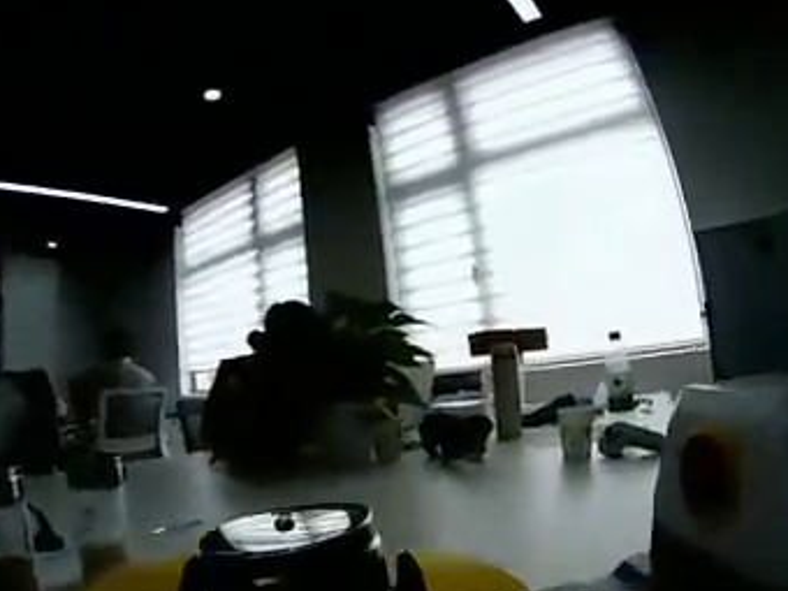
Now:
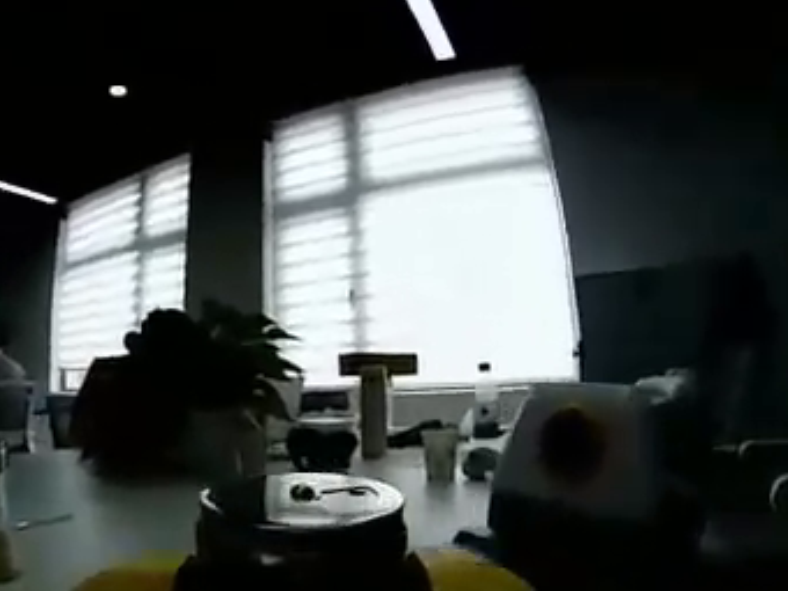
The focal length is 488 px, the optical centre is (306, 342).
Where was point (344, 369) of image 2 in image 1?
[474, 349]
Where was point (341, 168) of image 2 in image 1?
[449, 144]
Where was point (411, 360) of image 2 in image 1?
[540, 334]
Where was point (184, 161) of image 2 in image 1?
[291, 155]
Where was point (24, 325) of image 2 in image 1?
[149, 333]
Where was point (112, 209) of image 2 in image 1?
[226, 211]
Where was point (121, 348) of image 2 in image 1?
[246, 348]
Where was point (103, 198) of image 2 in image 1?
[215, 201]
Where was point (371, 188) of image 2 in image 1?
[481, 162]
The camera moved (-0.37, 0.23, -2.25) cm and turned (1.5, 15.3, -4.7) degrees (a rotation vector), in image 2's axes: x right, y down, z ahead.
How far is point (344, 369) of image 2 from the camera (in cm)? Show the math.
Same point in image 1: (474, 349)
Lens distortion: small
With the camera's turn undone = (474, 349) rotated by (-1.5, -15.3, 4.7) degrees = (336, 369)
Disparity in x = 336 - 344 = -8 px, too small to triangulate
Depth ≈ 192.6 cm
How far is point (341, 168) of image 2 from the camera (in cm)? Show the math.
Same point in image 1: (449, 144)
Lens distortion: too large to triangulate
Depth ≈ 278.9 cm
